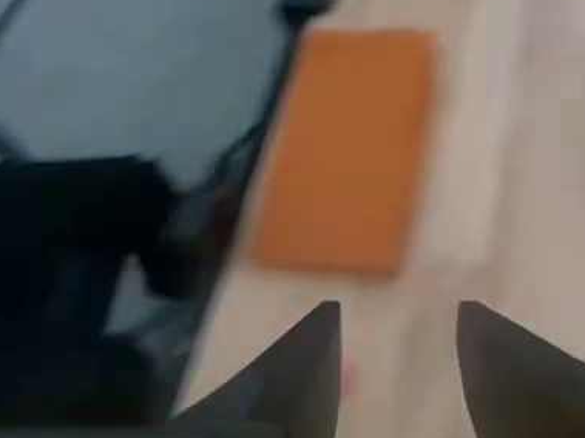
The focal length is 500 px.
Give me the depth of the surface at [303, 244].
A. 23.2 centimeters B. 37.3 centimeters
B. 37.3 centimeters
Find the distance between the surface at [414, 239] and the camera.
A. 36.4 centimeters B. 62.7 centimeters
A. 36.4 centimeters
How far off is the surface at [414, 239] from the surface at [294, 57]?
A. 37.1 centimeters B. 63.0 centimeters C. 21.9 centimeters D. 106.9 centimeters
C. 21.9 centimeters
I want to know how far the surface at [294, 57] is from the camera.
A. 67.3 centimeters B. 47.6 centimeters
B. 47.6 centimeters
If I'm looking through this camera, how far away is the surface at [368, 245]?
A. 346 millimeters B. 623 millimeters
A. 346 millimeters
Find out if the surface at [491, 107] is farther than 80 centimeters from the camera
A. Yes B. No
B. No
